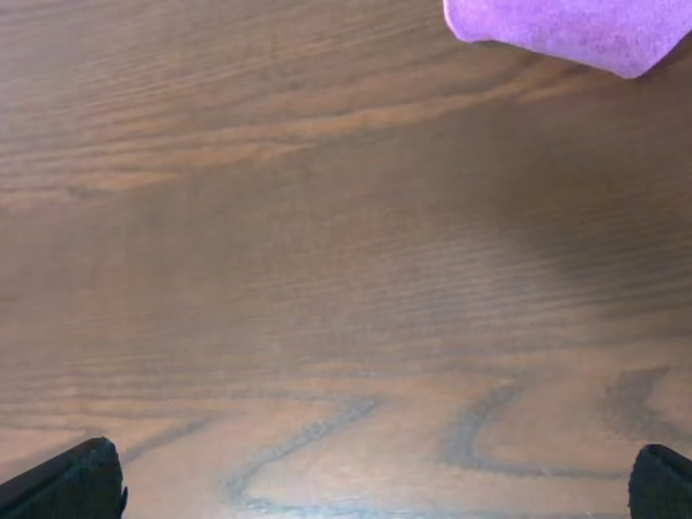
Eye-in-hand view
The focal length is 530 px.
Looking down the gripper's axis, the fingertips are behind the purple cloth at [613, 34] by 0.250 m.
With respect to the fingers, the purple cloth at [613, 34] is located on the right.
